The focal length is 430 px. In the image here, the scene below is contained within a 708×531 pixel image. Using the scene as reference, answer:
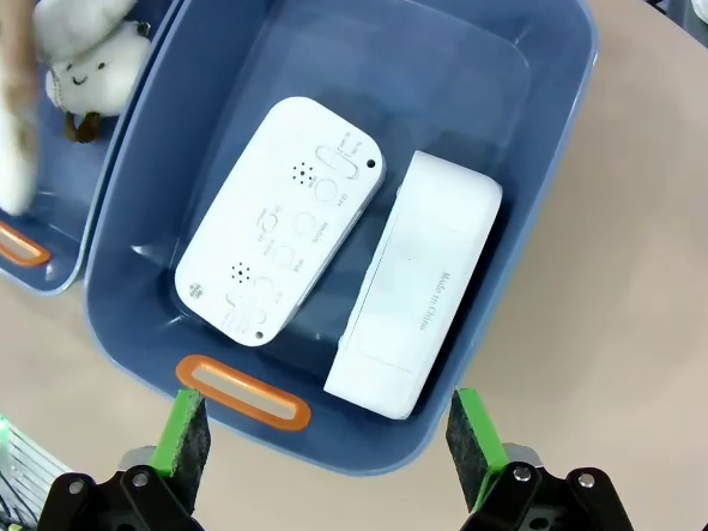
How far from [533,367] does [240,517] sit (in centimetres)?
27.7

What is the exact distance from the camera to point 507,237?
20.1 centimetres

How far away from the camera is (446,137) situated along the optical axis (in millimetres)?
263

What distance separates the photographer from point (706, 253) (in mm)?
256

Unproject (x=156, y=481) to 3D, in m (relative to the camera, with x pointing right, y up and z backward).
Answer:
(-0.046, -0.049, -0.084)

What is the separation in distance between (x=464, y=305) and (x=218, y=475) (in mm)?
253

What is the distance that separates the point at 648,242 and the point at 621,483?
0.21 m

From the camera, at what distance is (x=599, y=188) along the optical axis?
0.26m

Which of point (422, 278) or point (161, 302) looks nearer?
point (422, 278)

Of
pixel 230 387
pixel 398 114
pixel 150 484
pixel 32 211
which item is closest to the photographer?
pixel 150 484

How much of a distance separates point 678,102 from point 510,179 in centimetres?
17.2

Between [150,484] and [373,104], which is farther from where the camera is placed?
[373,104]

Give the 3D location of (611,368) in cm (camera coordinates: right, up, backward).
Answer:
(19.2, -7.5, -27.8)

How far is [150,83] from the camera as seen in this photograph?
0.19m

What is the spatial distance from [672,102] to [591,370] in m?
0.21

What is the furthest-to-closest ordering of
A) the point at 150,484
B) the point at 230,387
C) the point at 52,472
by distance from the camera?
1. the point at 52,472
2. the point at 230,387
3. the point at 150,484

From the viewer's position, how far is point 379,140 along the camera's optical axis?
26.8cm

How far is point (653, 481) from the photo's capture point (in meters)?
0.29

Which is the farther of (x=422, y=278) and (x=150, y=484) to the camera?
(x=422, y=278)

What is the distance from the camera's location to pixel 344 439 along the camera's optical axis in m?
0.23

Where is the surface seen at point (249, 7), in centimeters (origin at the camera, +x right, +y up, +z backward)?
(-6.7, 16.5, -23.8)

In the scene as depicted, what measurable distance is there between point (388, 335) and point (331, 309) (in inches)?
3.44

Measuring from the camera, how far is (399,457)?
203 millimetres
